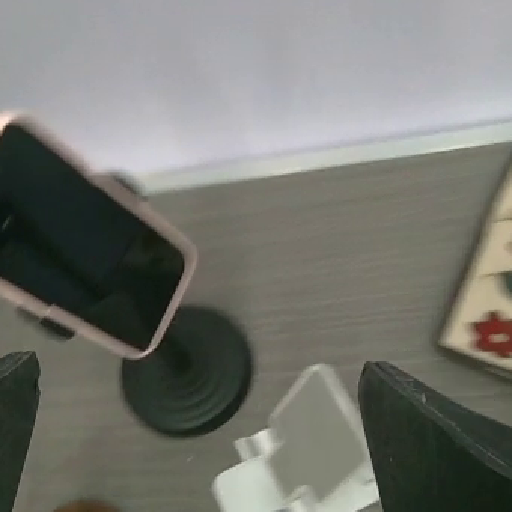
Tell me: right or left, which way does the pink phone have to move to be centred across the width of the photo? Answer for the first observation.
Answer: Right
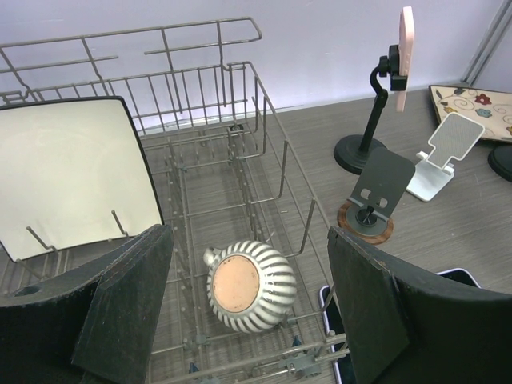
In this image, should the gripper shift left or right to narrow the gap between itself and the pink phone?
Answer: Right
